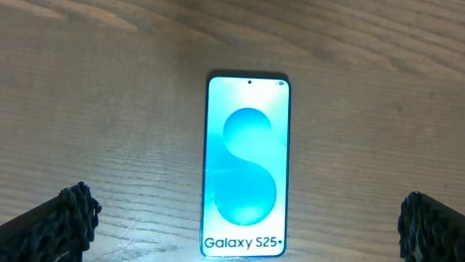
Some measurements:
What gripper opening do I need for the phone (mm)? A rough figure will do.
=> Approx. 73 millimeters.
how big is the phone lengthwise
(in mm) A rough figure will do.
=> Approx. 160 millimeters.
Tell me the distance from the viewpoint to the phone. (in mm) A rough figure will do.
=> Approx. 282 millimeters.
